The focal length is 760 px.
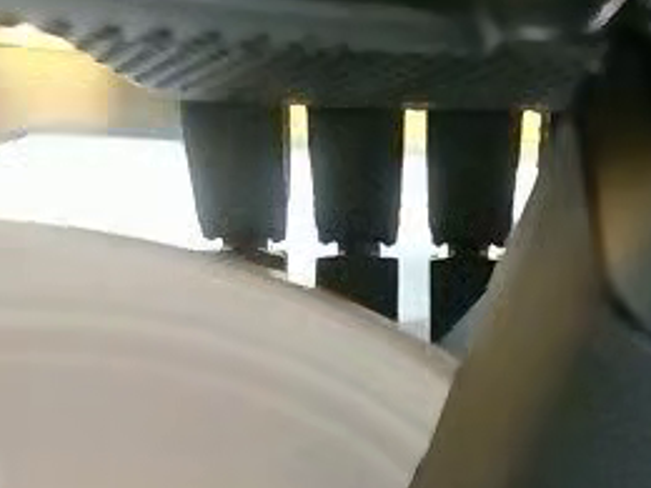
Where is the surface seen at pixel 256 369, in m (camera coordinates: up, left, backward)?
(-0.021, 0.011, -0.131)

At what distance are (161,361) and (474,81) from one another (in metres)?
0.083

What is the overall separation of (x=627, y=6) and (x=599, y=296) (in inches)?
0.82

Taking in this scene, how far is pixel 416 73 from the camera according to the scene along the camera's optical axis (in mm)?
69

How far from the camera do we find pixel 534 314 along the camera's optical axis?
0.057 metres

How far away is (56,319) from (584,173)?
10.2cm

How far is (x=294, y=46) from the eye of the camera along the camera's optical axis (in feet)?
0.214

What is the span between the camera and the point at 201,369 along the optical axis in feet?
0.433

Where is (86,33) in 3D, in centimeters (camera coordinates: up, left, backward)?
(1.6, 1.8, -6.6)

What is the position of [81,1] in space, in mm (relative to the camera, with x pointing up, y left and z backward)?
(17, 17, -60)

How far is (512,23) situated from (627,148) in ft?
0.043

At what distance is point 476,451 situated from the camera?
63 millimetres

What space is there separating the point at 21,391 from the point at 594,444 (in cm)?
11.0

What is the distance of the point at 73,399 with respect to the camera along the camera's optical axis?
139 mm

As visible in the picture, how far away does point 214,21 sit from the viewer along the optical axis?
61mm

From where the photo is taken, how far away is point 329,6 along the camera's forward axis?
0.186 ft

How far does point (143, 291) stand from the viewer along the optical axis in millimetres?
128
